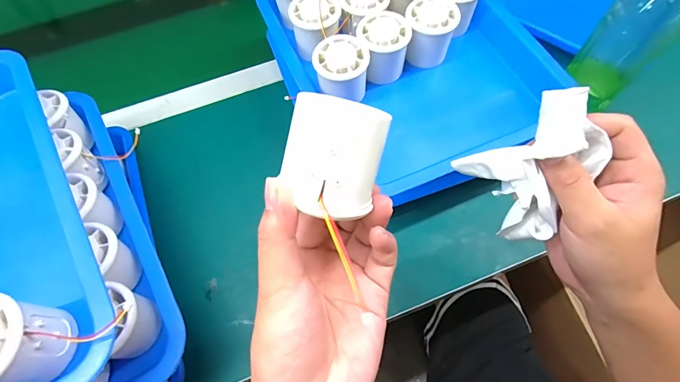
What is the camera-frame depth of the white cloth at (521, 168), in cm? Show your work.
Edges: (497, 234), (612, 146)
Real size parallel to the image plane ≈ 9.8 cm
Size in pixels = sqrt((612 - 497)^2 + (234 - 146)^2) = 145 px
Focal length ≈ 360 px
Depth = focal length * real size / size in pixels = 360 * 9.8 / 145 = 24.3 cm
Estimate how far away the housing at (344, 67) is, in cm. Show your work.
Edges: (343, 34), (343, 98)
Real size parallel to the image plane ≈ 6.8 cm
Size in pixels = 98 - 34 = 64 px
Depth = focal length * real size / size in pixels = 360 * 6.8 / 64 = 38.2 cm
